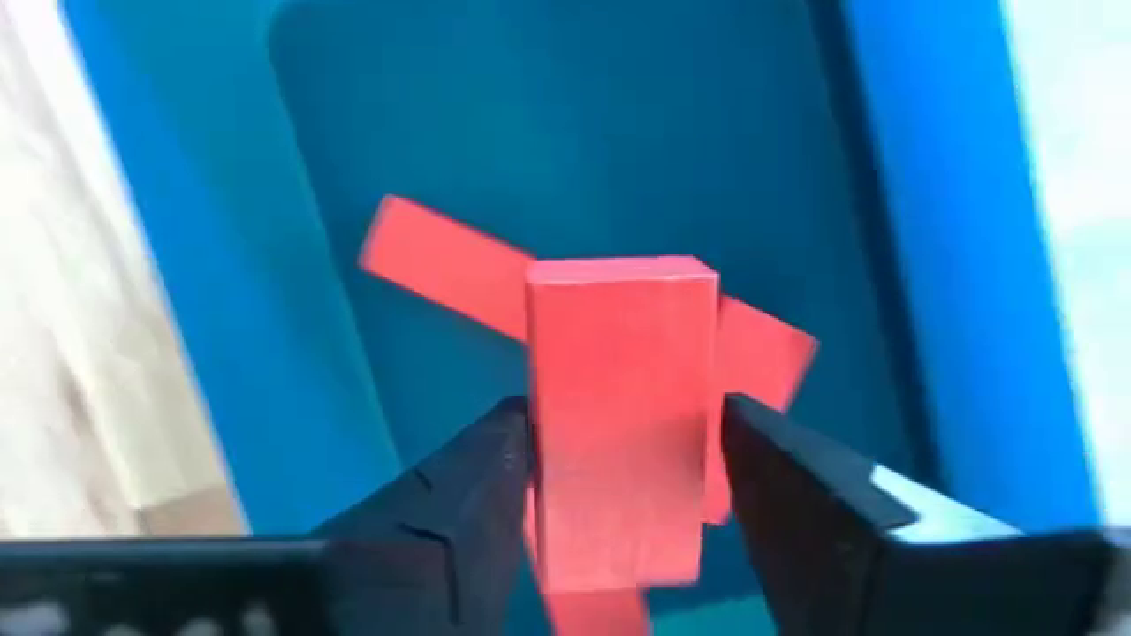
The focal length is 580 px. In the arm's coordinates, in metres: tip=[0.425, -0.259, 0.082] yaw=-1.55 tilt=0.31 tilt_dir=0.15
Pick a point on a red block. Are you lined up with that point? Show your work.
Red block: pixel (619, 416)
Spot straight below the gripper: (630, 417)
Gap right in the picture ~ -0.003 m
Gap up in the picture ~ 0.003 m
Picture right, in the arm's axes = (cos(yaw), sin(yaw)) = (cos(-1.55), sin(-1.55)) = (0.021, -1.000)
Picture up, in the arm's axes = (-sin(yaw), cos(yaw)) = (1.000, 0.021)
Move = gap right * picture right + gap up * picture up = -0.003 * (0.021, -1.000) + 0.003 * (1.000, 0.021) = (0.003, 0.003) m
Target = tip + move = (0.425, -0.259) + (0.003, 0.003) = (0.428, -0.256) m
Distance to move = sqrt(0.003**2 + 0.003**2) = 0.004 m
Lined up (within 0.02 m)? 0.004 < 0.02, so yes
